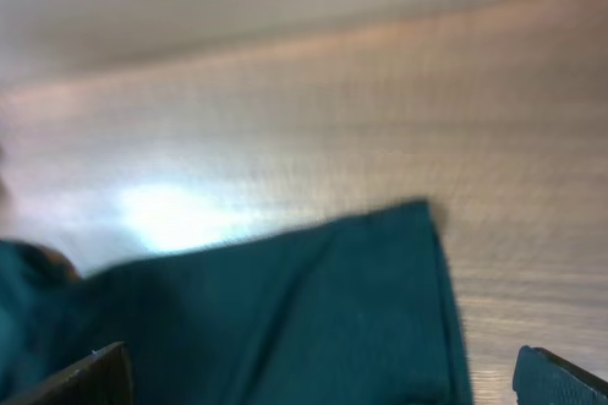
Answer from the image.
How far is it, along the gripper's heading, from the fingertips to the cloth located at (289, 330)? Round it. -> 7 inches.
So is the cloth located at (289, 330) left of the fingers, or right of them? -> Left.
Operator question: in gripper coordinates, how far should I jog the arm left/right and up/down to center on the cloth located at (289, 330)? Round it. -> 1 inch left / 6 inches down.
